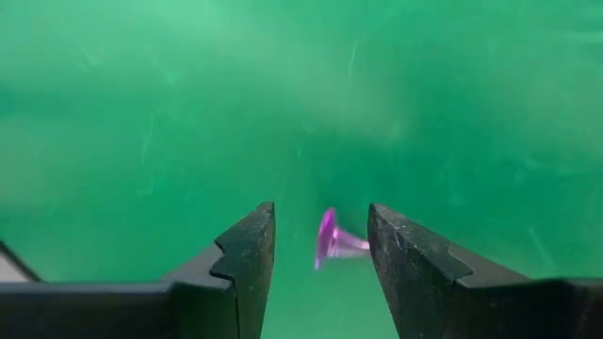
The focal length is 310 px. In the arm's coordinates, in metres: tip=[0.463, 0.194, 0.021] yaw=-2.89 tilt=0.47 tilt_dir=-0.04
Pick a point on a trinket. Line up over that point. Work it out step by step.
Trinket: pixel (335, 241)
Spot straight below the gripper: (343, 207)
Offset right in the image ~ -0.002 m
Offset up in the image ~ -0.015 m
Image right, in the arm's axes = (cos(yaw), sin(yaw)) = (cos(-2.89), sin(-2.89)) = (-0.969, -0.249)
Image up, in the arm's axes = (-sin(yaw), cos(yaw)) = (0.249, -0.969)
Move = offset right * image right + offset up * image up = -0.002 * (-0.969, -0.249) + (-0.015) * (0.249, -0.969) = (-0.002, 0.015) m
New position = tip + move = (0.463, 0.194) + (-0.002, 0.015) = (0.461, 0.209) m
Distance to move = sqrt((-0.002)**2 + 0.015**2) = 0.015 m
Lined up already (within 0.02 m)? 0.015 < 0.02, so yes
